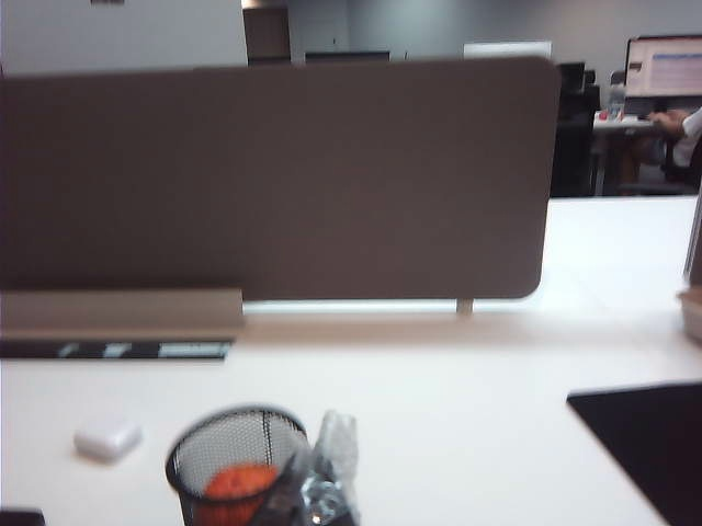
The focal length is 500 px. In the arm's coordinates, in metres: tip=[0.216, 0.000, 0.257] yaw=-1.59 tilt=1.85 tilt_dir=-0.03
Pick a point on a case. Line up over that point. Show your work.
Case: pixel (108, 438)
Where the gripper would land: below the image
Error right in the image ≈ -0.238 m
Error up in the image ≈ 0.316 m
Image right, in the arm's axes = (cos(yaw), sin(yaw)) = (cos(-1.59), sin(-1.59)) = (-0.019, -1.000)
Image up, in the arm's axes = (-sin(yaw), cos(yaw)) = (1.000, -0.019)
Move = error right * image right + error up * image up = -0.238 * (-0.019, -1.000) + 0.316 * (1.000, -0.019) = (0.321, 0.232) m
Target = tip + move = (0.216, 0.000) + (0.321, 0.232) = (0.537, 0.232) m
Length of the move = sqrt(0.321^2 + 0.232^2) = 0.396 m
Lined up to begin with (within 0.02 m)? 0.396 >= 0.02, so no
